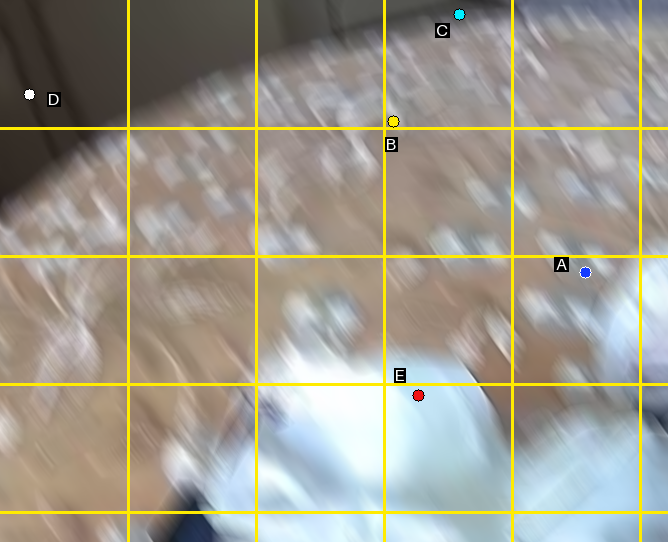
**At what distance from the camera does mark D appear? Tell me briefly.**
Roughly 33.4 inches.

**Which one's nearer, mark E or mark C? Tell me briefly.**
Mark E is in front.

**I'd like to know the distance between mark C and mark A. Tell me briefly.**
It's about 50.8 inches.

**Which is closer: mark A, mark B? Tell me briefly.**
The nearer one is mark A.

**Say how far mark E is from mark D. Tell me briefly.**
Close to 37.1 inches.

